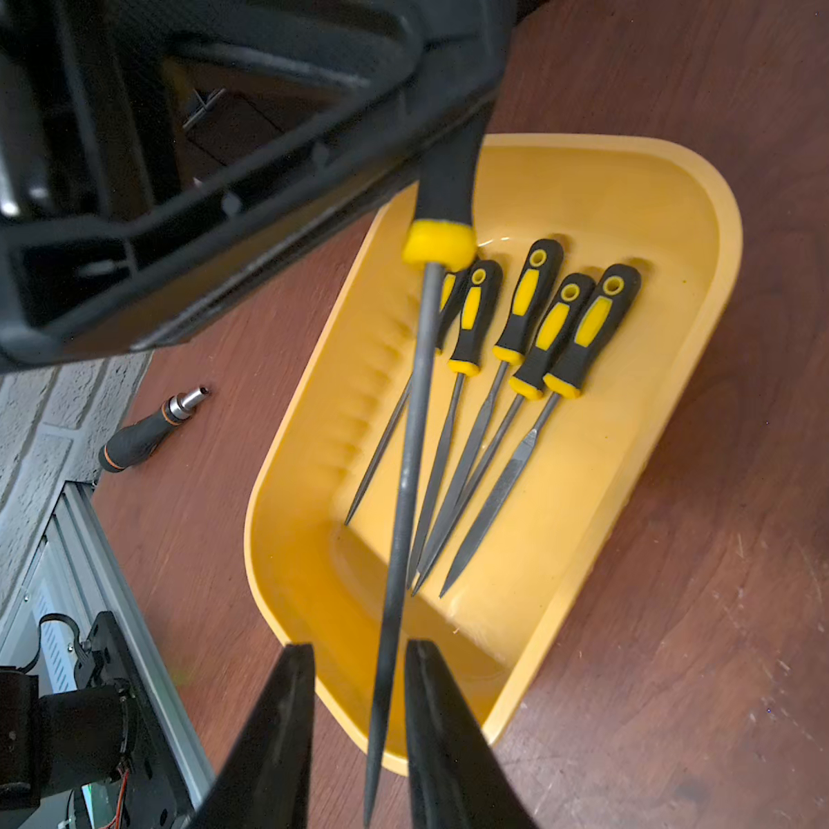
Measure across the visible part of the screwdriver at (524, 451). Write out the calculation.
Real size ≈ 17.4 cm
Edge pixels: (443, 594), (630, 267)
Apparent size = √((630 - 443)² + (594 - 267)²) = 377 px
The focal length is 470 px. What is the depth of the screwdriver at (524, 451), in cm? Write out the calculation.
Distance = focal length · real size / apparent size = 470 · 17.4 / 377 = 21.7 cm
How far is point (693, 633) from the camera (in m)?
0.180
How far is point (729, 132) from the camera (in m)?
0.211
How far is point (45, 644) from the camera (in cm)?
49.9
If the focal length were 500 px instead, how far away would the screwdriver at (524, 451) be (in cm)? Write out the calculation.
Distance = focal length · real size / apparent size = 500 · 17.4 / 377 = 23.1 cm
